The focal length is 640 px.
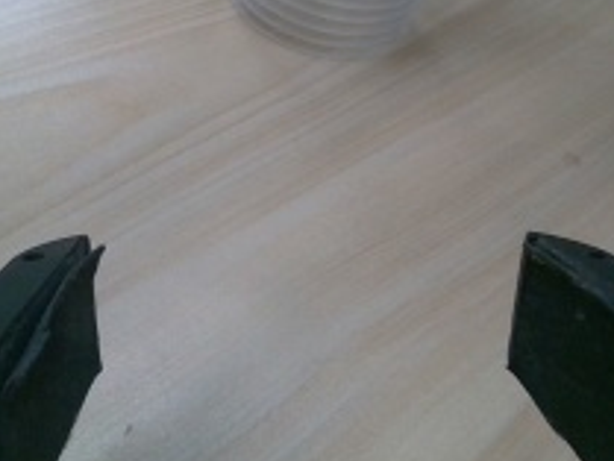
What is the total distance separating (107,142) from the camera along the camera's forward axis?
0.594ft

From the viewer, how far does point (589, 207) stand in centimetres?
21.9

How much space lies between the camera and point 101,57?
7.87 inches

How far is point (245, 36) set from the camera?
8.86 inches

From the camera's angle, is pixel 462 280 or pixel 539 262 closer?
pixel 539 262

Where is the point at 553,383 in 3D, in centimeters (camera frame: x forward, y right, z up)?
(9.5, 3.5, -2.2)

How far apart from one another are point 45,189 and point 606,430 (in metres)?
0.141

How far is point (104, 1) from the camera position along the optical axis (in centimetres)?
21.7

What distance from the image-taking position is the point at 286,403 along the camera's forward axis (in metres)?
0.151

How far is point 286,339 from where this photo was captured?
160 mm

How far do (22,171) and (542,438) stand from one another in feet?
0.498

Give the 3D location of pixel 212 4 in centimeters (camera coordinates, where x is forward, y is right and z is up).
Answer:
(23.0, -3.5, 8.2)

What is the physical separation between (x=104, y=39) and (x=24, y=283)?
0.487 ft

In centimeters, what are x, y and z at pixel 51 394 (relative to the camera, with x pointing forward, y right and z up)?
(7.7, -3.2, -2.1)

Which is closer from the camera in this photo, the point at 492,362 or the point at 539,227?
the point at 492,362

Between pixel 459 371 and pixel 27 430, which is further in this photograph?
pixel 459 371

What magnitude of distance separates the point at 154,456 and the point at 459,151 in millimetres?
140

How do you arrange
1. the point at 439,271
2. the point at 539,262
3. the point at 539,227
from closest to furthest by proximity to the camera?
the point at 539,262 < the point at 439,271 < the point at 539,227

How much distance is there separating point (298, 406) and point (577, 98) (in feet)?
0.569

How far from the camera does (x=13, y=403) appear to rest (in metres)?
0.065

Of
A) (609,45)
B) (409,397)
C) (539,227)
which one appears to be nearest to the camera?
(409,397)

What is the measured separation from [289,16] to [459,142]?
0.237ft

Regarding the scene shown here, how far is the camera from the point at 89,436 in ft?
0.439
